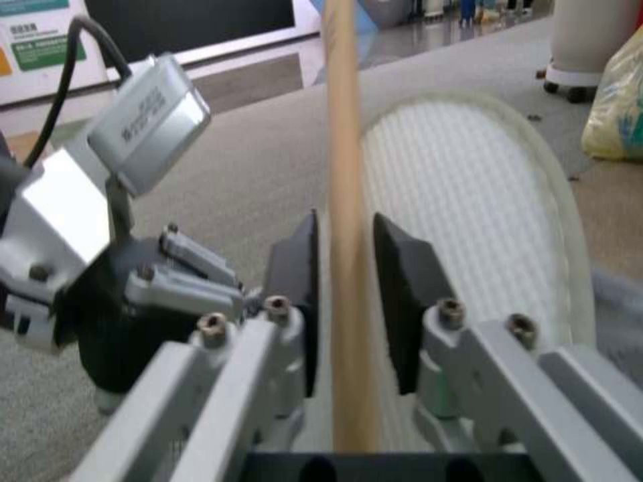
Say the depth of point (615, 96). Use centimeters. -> 95.4 cm
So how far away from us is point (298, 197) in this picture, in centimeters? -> 113.5 cm
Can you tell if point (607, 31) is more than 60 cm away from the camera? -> yep
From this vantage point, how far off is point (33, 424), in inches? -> 23.0 in
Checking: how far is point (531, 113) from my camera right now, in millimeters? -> 1410 mm
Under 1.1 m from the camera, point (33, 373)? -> yep
